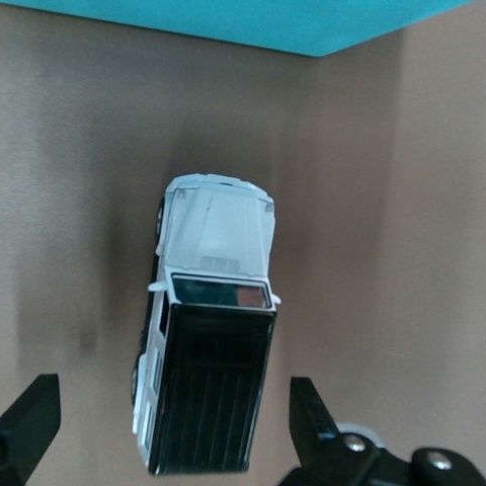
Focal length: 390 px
What's the lateral misalignment of the teal bin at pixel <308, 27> relative to the jaws? Report lengths in centimetres. -> 5.2 cm to the right
Work out how the tool tip must move in its own frame to touch the toy at pixel <197, 379>. Report lengths in centimetres. -> 0.8 cm to the right, 1.0 cm up, 1.3 cm back
Looking through the wrist camera, do I go up or down to face the teal bin head-on? -> up
Tell me how much farther the gripper must advance to line up with the teal bin. Report lengths in centimetres. -> 0.6 cm
